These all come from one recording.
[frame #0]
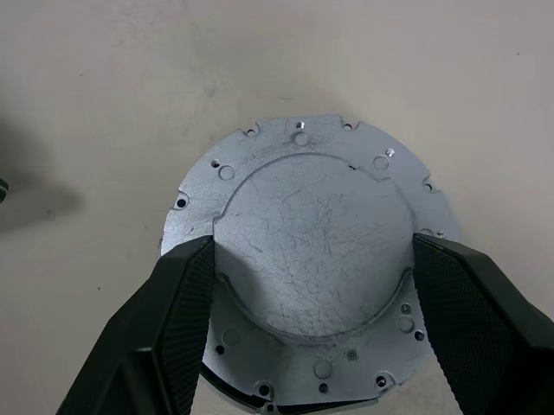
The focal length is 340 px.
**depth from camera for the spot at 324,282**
approximately 0.093 m

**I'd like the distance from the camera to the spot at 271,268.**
approximately 0.094 m

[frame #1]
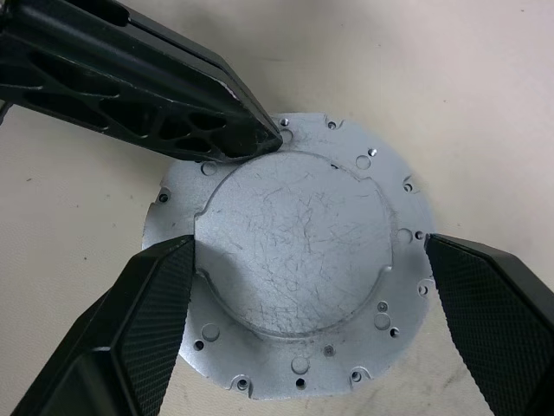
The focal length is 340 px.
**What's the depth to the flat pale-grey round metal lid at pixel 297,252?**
approximately 0.097 m

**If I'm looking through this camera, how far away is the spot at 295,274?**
approximately 0.096 m

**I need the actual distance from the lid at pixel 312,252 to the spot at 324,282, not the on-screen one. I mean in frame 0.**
approximately 0.009 m

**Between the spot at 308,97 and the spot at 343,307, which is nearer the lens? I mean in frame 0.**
the spot at 343,307

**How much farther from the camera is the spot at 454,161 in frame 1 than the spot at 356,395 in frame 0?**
0.058 m

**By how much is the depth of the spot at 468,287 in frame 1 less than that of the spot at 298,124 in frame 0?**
0.030 m

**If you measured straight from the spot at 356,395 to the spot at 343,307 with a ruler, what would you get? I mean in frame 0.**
approximately 0.023 m

